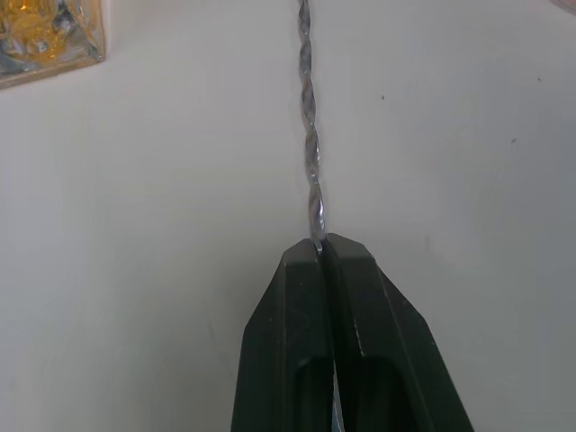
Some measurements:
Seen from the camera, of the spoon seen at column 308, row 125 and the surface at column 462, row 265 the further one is the spoon seen at column 308, row 125.
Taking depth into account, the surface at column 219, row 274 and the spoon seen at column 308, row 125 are 56 mm apart.
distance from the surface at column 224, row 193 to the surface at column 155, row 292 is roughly 35 mm
